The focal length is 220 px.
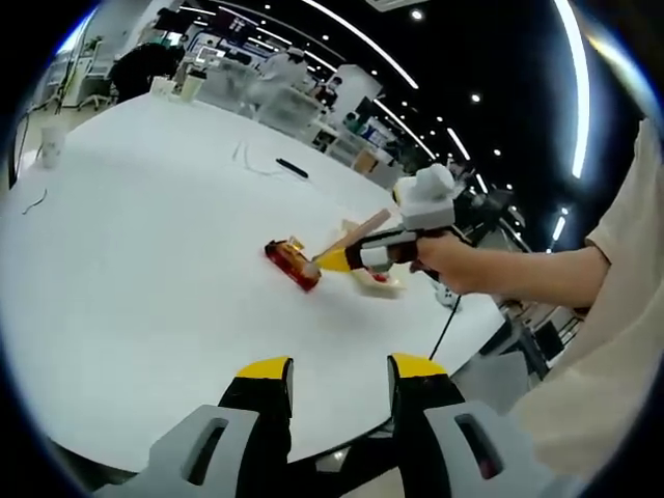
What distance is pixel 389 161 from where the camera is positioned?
432.4cm

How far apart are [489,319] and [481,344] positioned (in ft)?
1.450

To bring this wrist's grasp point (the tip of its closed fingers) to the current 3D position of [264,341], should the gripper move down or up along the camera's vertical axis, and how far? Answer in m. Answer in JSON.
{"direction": "down", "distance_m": 0.047}

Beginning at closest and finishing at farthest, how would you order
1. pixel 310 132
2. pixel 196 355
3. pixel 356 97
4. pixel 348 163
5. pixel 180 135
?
pixel 196 355, pixel 180 135, pixel 310 132, pixel 348 163, pixel 356 97

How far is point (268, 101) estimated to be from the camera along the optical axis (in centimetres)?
136.6

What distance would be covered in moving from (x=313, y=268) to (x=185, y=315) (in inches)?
7.03

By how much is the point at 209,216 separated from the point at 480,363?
0.714m

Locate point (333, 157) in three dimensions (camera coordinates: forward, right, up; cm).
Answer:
(299.5, -4.6, 142.0)

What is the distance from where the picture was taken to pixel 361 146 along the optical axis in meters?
3.068

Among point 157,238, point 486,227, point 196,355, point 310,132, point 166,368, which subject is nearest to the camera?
point 166,368

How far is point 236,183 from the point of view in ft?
1.352

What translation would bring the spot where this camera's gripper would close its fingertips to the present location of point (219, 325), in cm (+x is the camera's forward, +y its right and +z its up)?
(7.8, -12.2, -2.5)

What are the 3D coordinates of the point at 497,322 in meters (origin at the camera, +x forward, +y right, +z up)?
(1.061, 1.008, -0.424)

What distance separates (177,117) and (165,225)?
0.538 m

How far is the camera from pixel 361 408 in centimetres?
22.5

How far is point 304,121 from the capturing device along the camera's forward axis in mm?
1668

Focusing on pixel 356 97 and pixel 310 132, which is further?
pixel 356 97

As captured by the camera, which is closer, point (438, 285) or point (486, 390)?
point (486, 390)

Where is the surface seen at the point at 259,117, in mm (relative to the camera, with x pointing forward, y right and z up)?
(1475, -630, 1123)

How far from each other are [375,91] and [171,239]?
6062mm

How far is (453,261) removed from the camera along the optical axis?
0.231 m

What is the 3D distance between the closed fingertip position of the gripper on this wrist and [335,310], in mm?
211

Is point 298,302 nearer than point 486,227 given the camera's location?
Yes

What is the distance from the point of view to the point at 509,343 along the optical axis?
2.019m

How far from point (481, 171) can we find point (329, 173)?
541.9 centimetres

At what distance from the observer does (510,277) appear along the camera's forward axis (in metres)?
0.203

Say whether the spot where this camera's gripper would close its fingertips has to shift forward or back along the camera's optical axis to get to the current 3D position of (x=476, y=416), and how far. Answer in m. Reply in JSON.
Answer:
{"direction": "back", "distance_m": 0.080}
